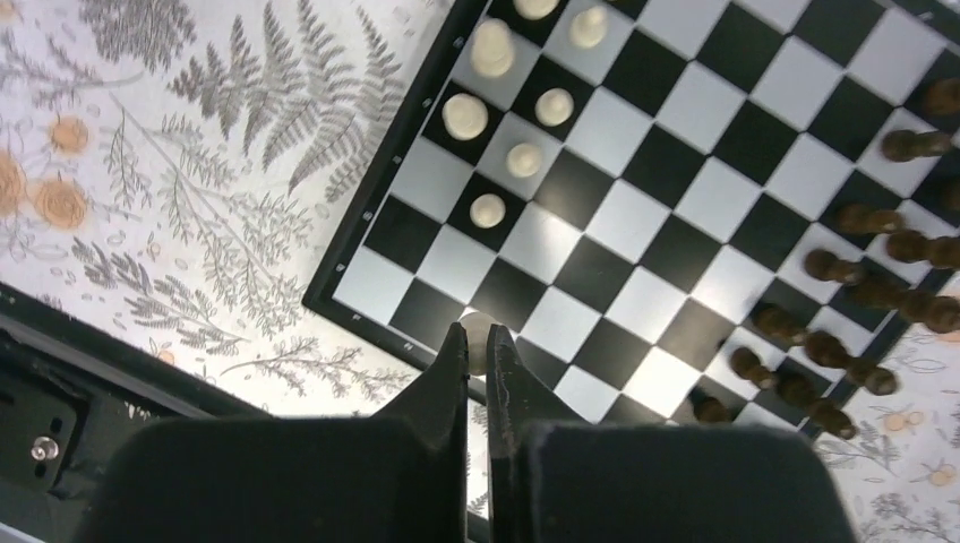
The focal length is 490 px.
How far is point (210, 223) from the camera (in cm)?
27.1
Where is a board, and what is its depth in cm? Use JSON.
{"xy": [742, 96], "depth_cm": 23.1}
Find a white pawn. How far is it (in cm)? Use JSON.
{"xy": [464, 110], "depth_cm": 23.2}
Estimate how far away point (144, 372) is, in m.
0.293
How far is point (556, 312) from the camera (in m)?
0.257
